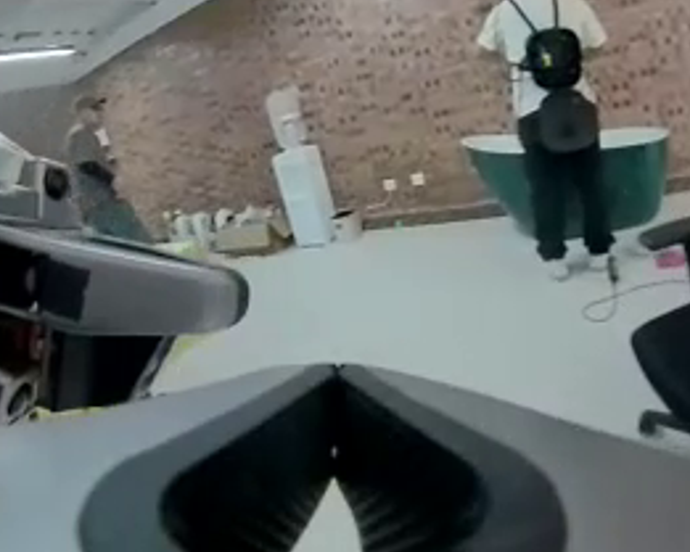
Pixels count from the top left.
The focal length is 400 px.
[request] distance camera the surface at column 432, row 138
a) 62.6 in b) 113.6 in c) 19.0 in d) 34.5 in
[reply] b
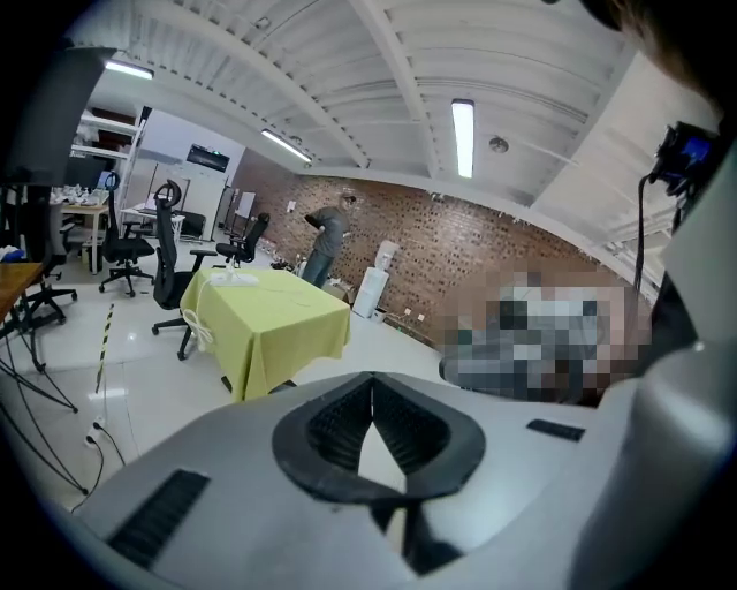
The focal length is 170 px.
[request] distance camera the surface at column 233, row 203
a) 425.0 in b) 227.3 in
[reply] b
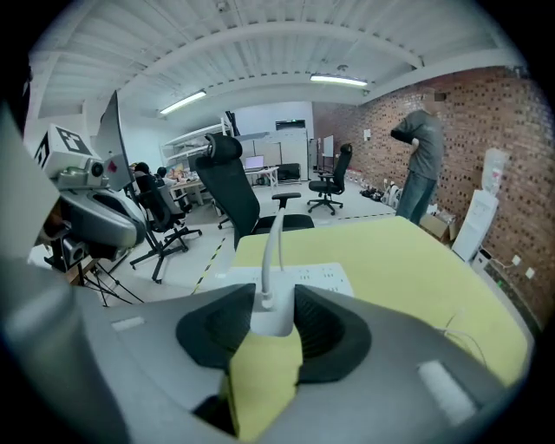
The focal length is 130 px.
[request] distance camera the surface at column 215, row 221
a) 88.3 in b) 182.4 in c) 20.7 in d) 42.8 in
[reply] a
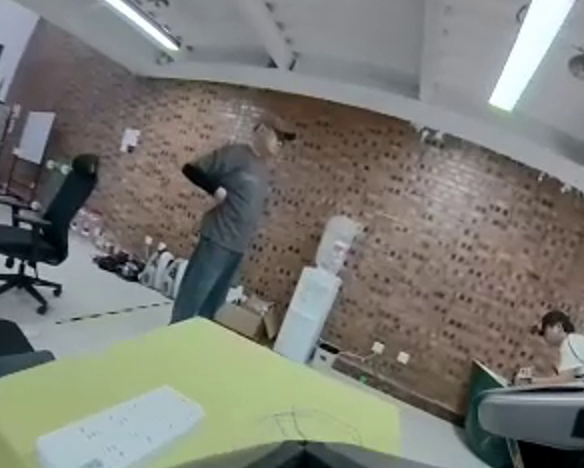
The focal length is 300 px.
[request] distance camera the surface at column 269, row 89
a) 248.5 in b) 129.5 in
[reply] b
